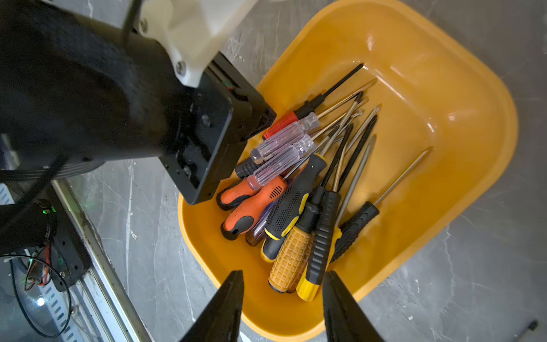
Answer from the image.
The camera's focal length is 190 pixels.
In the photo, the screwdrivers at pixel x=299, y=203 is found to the right of the gripper.
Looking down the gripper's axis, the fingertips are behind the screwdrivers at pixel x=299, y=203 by 8.1 centimetres.
